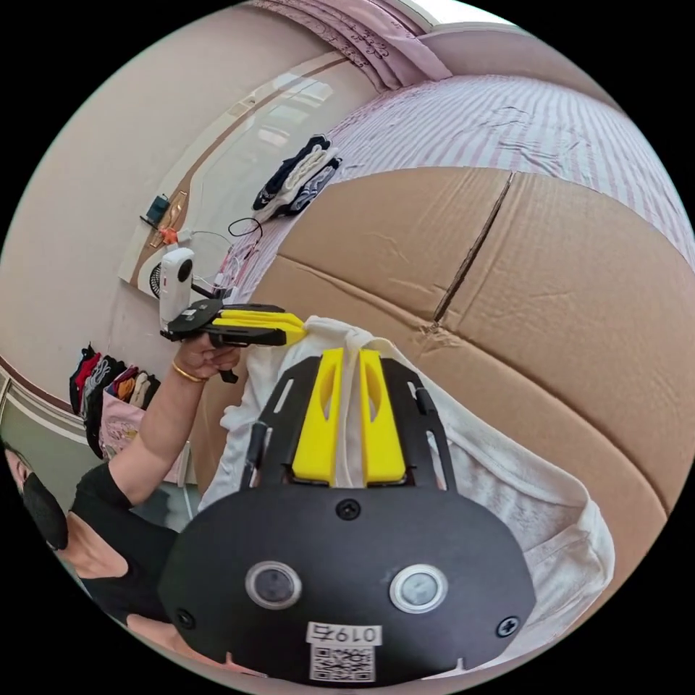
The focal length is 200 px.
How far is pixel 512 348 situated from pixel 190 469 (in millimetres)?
1617

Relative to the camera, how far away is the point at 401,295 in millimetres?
210

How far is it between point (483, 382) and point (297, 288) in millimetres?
332

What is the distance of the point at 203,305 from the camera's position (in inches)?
9.02

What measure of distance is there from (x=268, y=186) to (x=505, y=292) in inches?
28.09

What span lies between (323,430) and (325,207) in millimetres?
514

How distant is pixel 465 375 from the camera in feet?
0.49

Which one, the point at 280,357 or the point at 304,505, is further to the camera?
the point at 280,357

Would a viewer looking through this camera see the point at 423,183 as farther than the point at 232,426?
No

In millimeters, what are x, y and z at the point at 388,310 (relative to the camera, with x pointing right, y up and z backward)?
(45, 46, -216)

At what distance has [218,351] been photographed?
0.23m

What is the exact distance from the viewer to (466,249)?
17.2 centimetres

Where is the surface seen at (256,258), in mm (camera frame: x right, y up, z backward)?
(-322, 335, -633)

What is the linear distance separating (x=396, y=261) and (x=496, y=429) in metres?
0.20

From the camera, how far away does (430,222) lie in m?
0.21

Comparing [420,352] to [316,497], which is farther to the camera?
[420,352]

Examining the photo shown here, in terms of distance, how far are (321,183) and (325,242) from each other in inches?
15.52

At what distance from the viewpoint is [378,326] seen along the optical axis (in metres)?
0.22

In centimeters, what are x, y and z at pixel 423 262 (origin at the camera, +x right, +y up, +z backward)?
(8.5, 10.1, -20.3)

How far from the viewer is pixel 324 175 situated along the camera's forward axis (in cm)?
51.8

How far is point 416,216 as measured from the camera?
0.23m

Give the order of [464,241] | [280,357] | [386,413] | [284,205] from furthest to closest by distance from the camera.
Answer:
[284,205] > [280,357] > [464,241] > [386,413]

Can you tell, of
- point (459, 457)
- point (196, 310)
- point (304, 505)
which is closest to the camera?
point (304, 505)
